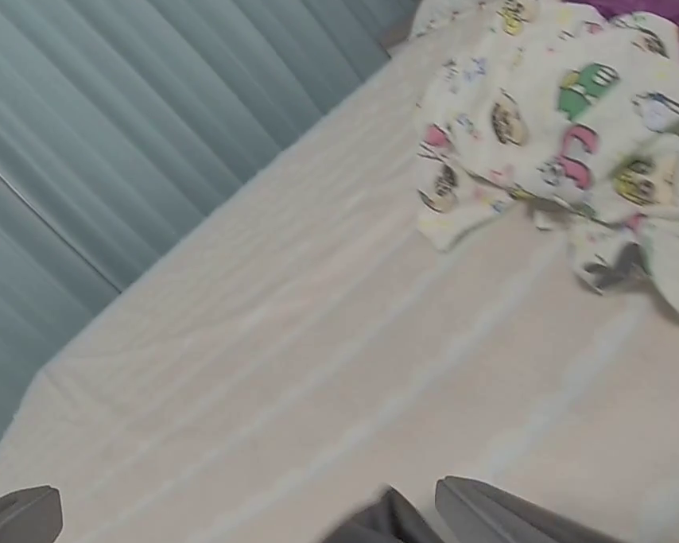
The point at (66, 314) is how far from the camera?
A: 131.1 cm
B: 186.7 cm
C: 265.7 cm
A: 131.1 cm
The point at (509, 83) is how far from the camera?
A: 58.0 cm
B: 9.6 cm
C: 17.5 cm
D: 31.8 cm
D: 31.8 cm
The point at (430, 50) is how far from the camera?
A: 20.3 cm
B: 92.4 cm
C: 43.3 cm
B: 92.4 cm
